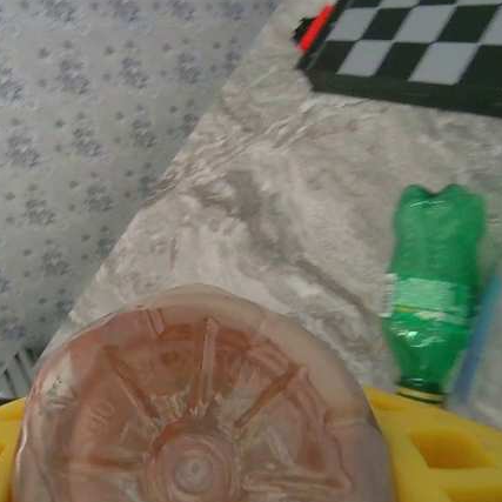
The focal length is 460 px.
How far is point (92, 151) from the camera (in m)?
0.64
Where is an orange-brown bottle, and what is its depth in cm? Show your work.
Position in the image: (195, 405)
Edges: (27, 402), (367, 402)
Size in pixels = 367 - 27 = 340 px
Actual size ≈ 5.1 cm
Distance from the camera = focal length × actual size / size in pixels = 460 × 5.1 / 340 = 6.9 cm
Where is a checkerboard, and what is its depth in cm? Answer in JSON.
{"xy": [459, 32], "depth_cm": 39.0}
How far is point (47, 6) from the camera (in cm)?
53.9
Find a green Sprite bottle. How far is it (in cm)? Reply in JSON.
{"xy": [433, 275], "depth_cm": 30.2}
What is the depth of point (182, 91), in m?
0.68
